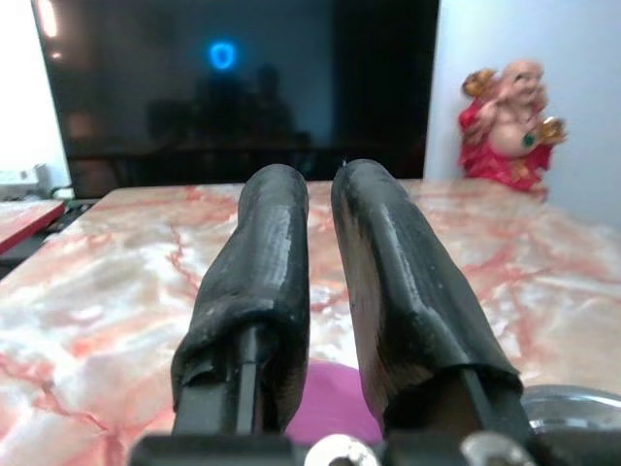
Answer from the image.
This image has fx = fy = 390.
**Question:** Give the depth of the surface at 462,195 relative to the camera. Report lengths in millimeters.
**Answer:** 838

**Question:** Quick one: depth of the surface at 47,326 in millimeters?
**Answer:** 384

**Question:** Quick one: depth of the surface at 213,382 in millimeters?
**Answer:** 70

